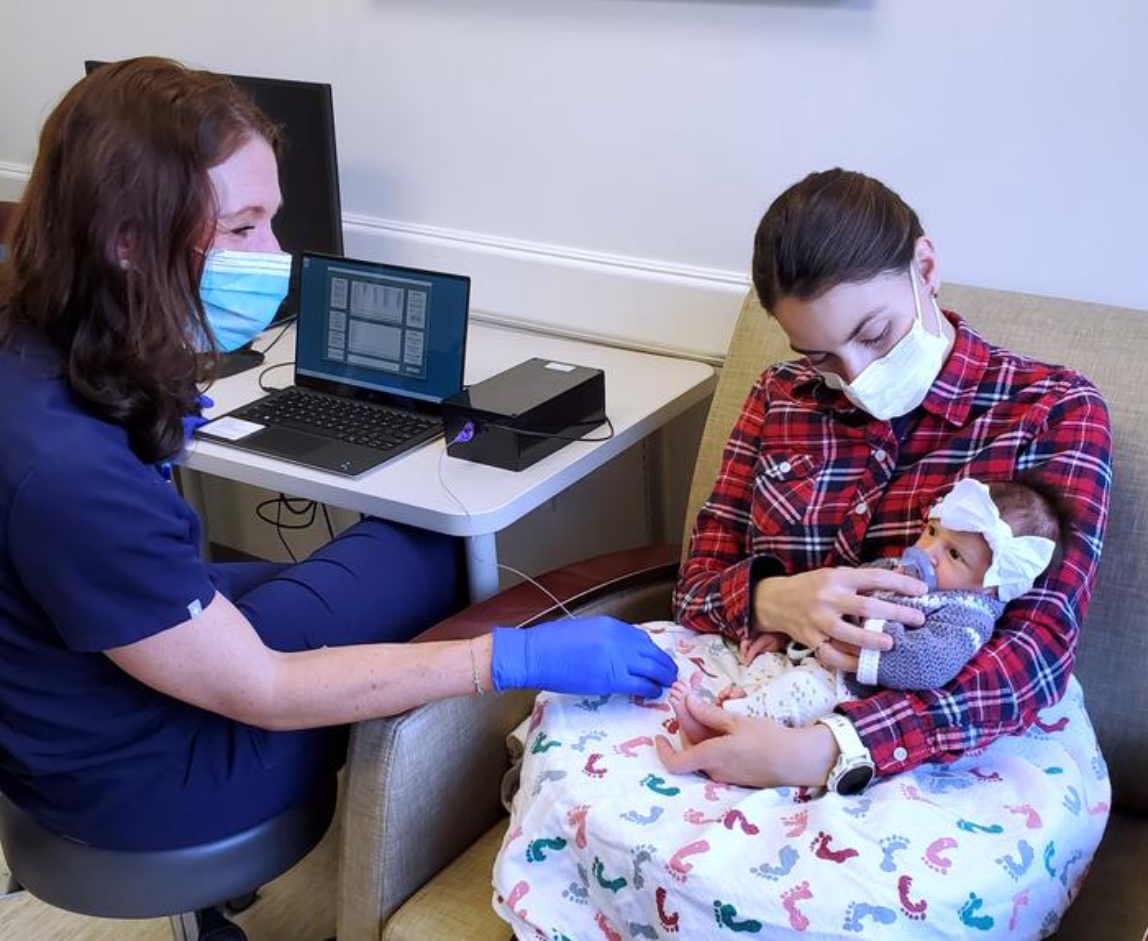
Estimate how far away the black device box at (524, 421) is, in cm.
166.9
